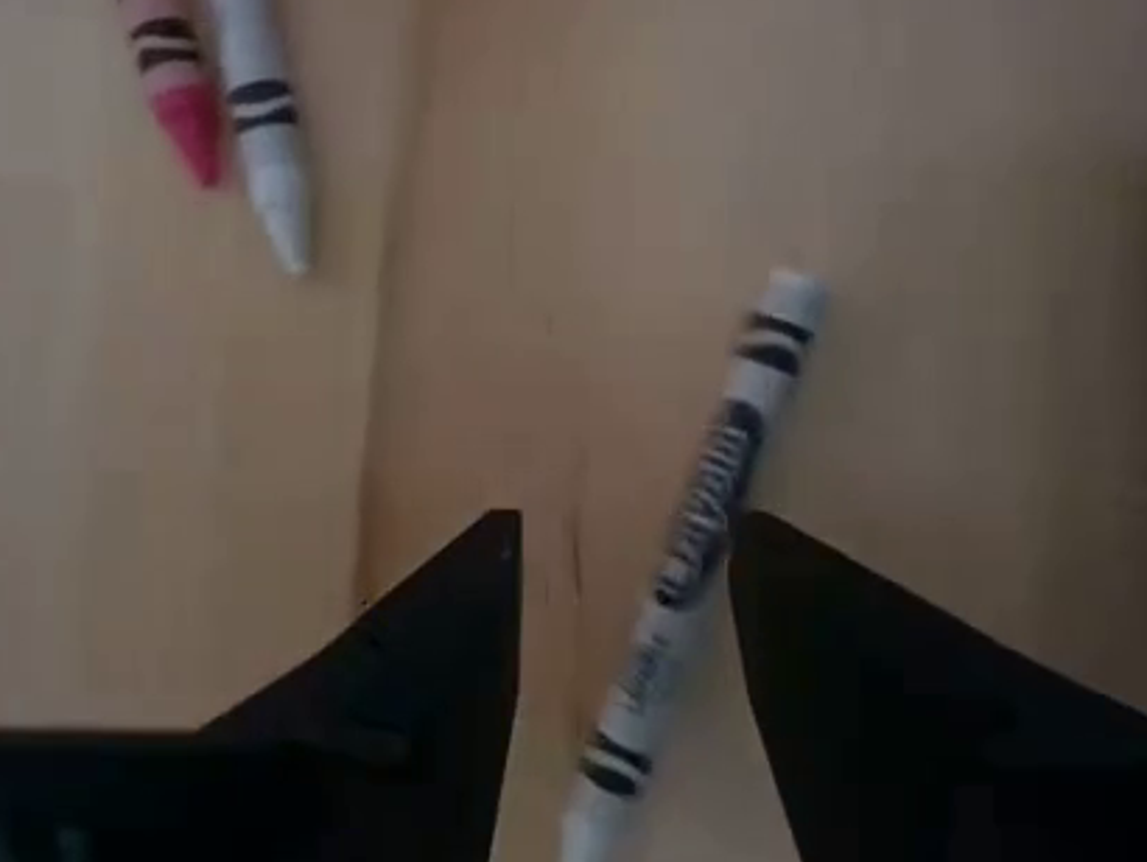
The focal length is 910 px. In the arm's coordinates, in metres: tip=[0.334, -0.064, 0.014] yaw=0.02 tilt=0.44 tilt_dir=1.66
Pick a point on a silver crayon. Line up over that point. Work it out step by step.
Silver crayon: pixel (700, 541)
Spot straight below the gripper: (628, 547)
Gap right in the image ≈ 0.010 m
Gap up in the image ≈ 0.002 m
Image right, in the arm's axes = (cos(yaw), sin(yaw)) = (cos(0.02), sin(0.02)) = (1.000, 0.020)
Image up, in the arm's axes = (-sin(yaw), cos(yaw)) = (-0.020, 1.000)
Move = gap right × image right + gap up × image up = 0.010 × (1.000, 0.020) + 0.002 × (-0.020, 1.000) = (0.010, 0.002) m
Target = tip + move = (0.334, -0.064) + (0.010, 0.002) = (0.344, -0.062) m
Distance to move = √(0.010² + 0.002²) = 0.010 m
Lined up already (within 0.02 m)? 0.010 < 0.02, so yes
